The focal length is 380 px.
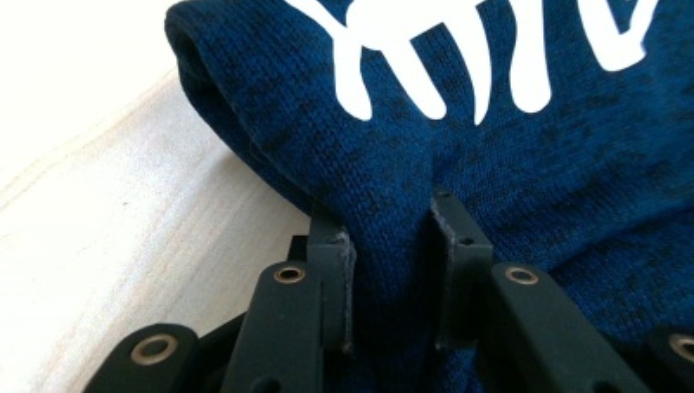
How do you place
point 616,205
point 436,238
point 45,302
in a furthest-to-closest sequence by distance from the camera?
point 616,205, point 45,302, point 436,238

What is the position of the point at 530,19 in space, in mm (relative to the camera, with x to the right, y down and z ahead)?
(67, -64, 134)

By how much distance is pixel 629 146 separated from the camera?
0.16 meters

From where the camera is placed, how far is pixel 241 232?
0.13 meters

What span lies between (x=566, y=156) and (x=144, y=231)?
0.16m

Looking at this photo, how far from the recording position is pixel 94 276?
11.4 cm

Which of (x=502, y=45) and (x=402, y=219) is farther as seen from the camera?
(x=502, y=45)

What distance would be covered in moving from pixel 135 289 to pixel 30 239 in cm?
3.4

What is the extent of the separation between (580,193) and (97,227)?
0.17 meters

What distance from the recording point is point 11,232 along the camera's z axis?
11.1 centimetres

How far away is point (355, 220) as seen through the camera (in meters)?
0.08

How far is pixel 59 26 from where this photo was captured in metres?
0.13

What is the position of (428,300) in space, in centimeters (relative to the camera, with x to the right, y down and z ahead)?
(1.9, 2.5, 8.9)

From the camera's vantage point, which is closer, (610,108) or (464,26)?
(464,26)

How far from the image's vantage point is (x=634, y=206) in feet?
0.48

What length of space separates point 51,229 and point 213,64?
0.08 meters

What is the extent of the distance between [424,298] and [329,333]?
24 millimetres

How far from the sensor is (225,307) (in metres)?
0.12

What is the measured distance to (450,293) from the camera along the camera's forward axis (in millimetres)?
78

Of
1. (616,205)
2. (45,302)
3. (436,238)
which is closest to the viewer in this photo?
(436,238)

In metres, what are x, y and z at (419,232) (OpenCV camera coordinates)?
(0.017, 0.009, 0.089)

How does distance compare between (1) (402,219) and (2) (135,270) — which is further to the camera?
(2) (135,270)
